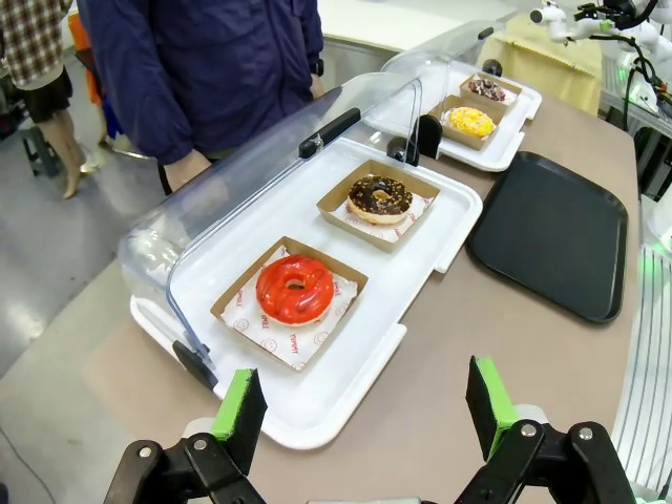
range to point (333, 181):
61 cm
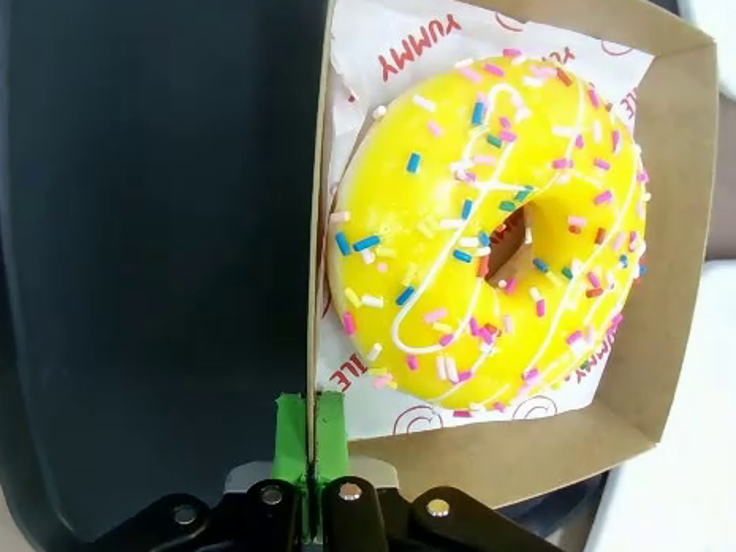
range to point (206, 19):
16 cm
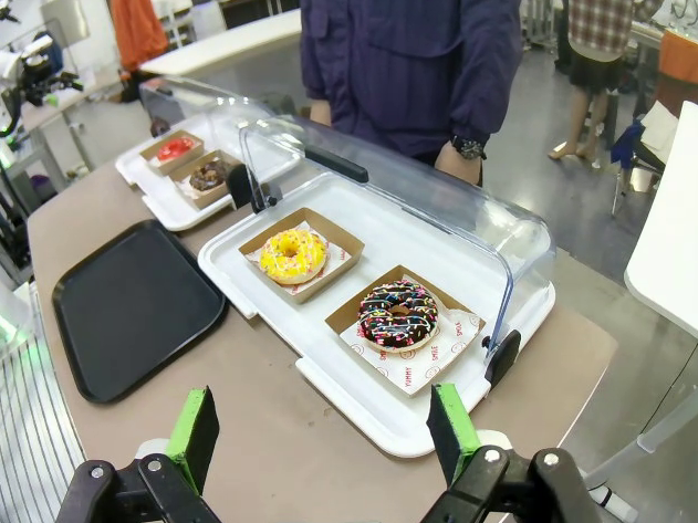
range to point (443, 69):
67 cm
